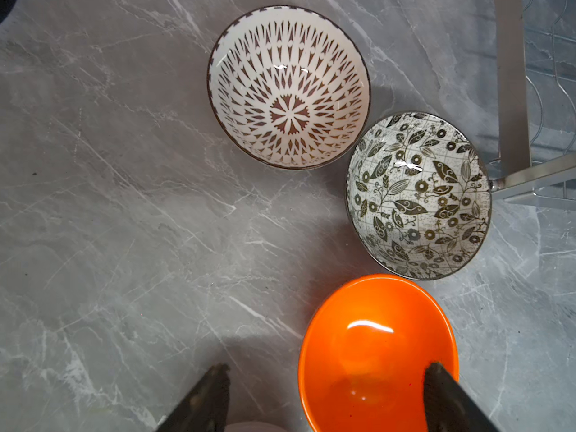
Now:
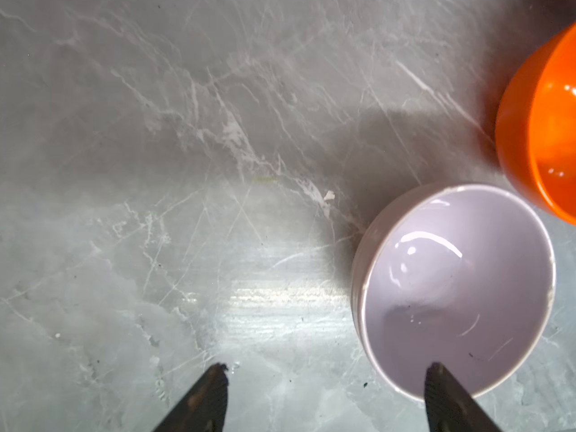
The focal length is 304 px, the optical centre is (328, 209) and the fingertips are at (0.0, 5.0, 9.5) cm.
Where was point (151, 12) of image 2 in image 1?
[19, 279]
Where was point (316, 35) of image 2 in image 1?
[159, 283]
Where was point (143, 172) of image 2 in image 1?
out of view
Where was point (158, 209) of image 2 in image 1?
out of view
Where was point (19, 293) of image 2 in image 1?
out of view
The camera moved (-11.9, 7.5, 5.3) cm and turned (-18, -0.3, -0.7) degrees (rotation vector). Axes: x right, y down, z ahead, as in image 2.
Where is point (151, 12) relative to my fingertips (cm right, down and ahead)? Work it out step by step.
Same point in image 1: (19, 279)
Lens distortion: small, but non-square pixels can throw off triangulation
Depth by eye ≈ 16.3 cm
Right of the camera ≈ -9.5 cm
Down from the camera ≈ -9.9 cm
Offset = (right, down, depth) - fingertips = (-9.5, -9.9, 16.3) - (0.0, 5.0, 9.5) = (-9.5, -14.9, 6.8) cm
Would the fingertips close on that exact spot? no
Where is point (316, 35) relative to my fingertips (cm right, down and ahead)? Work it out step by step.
Same point in image 1: (159, 283)
Lens distortion: small
With the camera's turn undone = (159, 283) rotated by (18, 0.3, 0.7) degrees = (165, 184)
Parallax in x = 165 - 316 = -151 px
Pixels from centre = 165 - 328 = -163 px
Depth = (focal length * move right - pixels from centre * move ahead) / parallax = (304 * (-11.9) - (-163) * 5.3) / (-151) = (-3617.6 - (-863.9)) / (-151) = -2753.7 / (-151) = 18.2 cm
Right of the camera ≈ -0.7 cm
Down from the camera ≈ -9.7 cm
Offset = (right, down, depth) - fingertips = (-0.7, -9.7, 18.2) - (0.0, 5.0, 9.5) = (-0.7, -14.7, 8.7) cm
Would the fingertips close on that exact spot? no
